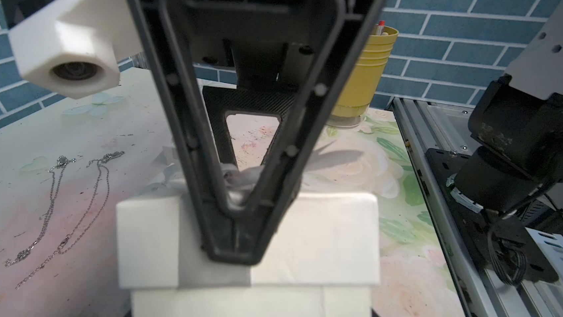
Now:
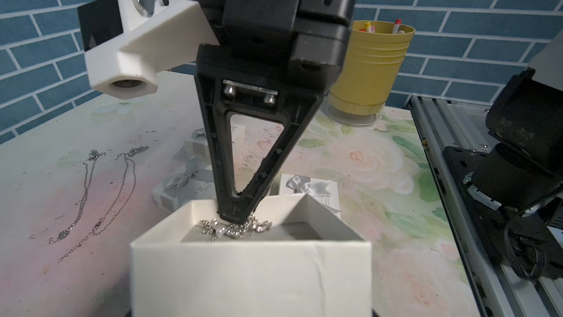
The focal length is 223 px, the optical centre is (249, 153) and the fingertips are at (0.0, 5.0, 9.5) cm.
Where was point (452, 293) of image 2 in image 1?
[440, 302]
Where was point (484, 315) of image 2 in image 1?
out of view
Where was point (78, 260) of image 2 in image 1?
[40, 285]
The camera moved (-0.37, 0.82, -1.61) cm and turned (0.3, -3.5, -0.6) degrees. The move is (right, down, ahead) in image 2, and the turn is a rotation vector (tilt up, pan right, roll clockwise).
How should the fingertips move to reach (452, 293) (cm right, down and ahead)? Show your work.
Same point in image 1: (440, 302)
Lens distortion: small
Without the rotation = (440, 302) rotated by (-0.3, 3.5, 0.6) degrees = (464, 314)
Disparity in y = 314 − 293 = 21 px
Pixels from centre = 314 − 153 = 161 px
Depth = (focal length × move down − pixels from centre × move ahead) ÷ disparity = (223 × 0.82 − 161 × (-1.61)) ÷ 21 = (182.86 − (-259.21)) ÷ 21 = 442.07 ÷ 21 = 21.1 cm
Right of the camera ≈ 19.4 cm
Down from the camera ≈ 12.4 cm
From the fingertips = (right, down, depth) − fingertips = (19.4, 12.4, 21.1) − (0.0, 5.0, 9.5) = (19.4, 7.4, 11.6) cm
Is that point where the fingertips would close? no
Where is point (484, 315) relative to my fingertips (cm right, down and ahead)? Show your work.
Same point in image 1: out of view, so can't triangulate
Depth by eye ≈ 20.6 cm
Right of the camera ≈ 21.9 cm
Down from the camera ≈ 14.0 cm
From the fingertips = (right, down, depth) − fingertips = (21.9, 14.0, 20.6) − (0.0, 5.0, 9.5) = (21.9, 9.0, 11.1) cm
Is that point where the fingertips would close? no
